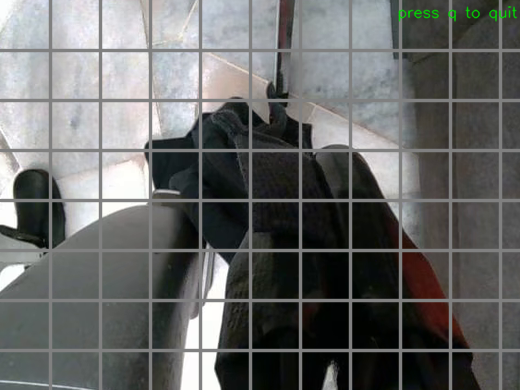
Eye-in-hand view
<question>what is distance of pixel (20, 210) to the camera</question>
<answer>Pixel (20, 210) sits about 60.4 cm away.</answer>
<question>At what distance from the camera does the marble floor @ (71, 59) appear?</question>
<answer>The camera is 59.3 cm from the marble floor @ (71, 59).</answer>
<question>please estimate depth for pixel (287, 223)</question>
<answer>Depth: 6.2 cm.</answer>
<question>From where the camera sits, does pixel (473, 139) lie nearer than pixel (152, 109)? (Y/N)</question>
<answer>Y.</answer>
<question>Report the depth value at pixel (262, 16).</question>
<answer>Approximately 60.2 cm.</answer>
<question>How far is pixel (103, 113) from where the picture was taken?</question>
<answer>60.5 cm, roughly.</answer>
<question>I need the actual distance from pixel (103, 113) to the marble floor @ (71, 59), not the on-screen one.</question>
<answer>roughly 9.9 cm</answer>
